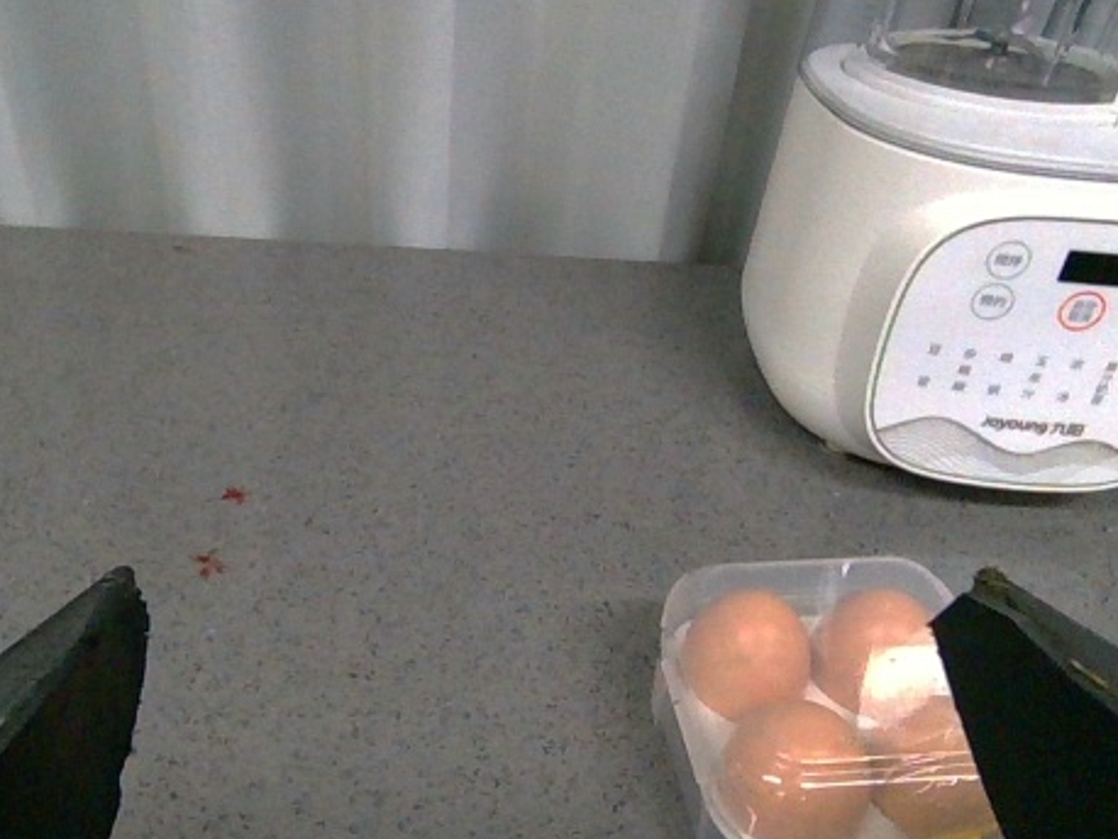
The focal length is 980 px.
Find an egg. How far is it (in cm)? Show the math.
Pixel: (745, 642)
Opposite edges: (685, 673), (804, 630)
Size in the image = sqrt((804 - 685)^2 + (673 - 630)^2) = 127 px
True size: about 4.2 cm
Distance = focal length * true size / size in the image = 980 * 4.2 / 127 = 32.4 cm
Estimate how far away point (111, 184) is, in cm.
69.3
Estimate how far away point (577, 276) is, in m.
0.70
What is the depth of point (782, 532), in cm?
44.9
